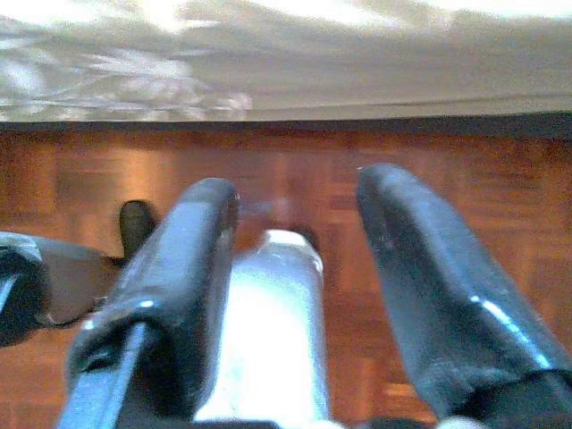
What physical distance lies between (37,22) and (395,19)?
27.4 centimetres

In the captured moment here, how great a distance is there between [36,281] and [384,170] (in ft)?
1.135

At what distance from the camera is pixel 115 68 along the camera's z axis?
0.327 m

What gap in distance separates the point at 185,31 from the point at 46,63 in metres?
0.138

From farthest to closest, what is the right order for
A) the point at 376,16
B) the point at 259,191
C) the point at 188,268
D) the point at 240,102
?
the point at 259,191, the point at 240,102, the point at 376,16, the point at 188,268

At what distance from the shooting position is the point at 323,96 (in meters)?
0.381

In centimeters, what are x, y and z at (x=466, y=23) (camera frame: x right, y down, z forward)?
(14.5, -14.9, 27.7)

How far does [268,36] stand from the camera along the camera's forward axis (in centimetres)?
28.6

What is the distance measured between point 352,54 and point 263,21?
84 mm

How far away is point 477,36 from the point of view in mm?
288

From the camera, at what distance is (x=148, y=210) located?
2.238ft

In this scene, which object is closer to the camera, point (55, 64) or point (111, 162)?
point (55, 64)

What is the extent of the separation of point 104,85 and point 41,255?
17.6cm

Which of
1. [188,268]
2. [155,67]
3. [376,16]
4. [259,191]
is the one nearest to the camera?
[188,268]

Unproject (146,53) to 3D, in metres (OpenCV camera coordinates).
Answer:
(-0.118, -0.137, 0.304)

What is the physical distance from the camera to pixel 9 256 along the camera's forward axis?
30.3 cm

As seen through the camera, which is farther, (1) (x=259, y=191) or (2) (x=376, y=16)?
(1) (x=259, y=191)

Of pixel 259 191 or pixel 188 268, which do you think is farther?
pixel 259 191

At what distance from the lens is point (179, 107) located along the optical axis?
408 millimetres

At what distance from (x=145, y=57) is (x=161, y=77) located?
34 mm

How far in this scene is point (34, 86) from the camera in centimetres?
35.4

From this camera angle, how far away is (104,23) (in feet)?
0.892

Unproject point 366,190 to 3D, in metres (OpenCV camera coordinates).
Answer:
(0.021, -0.005, 0.089)
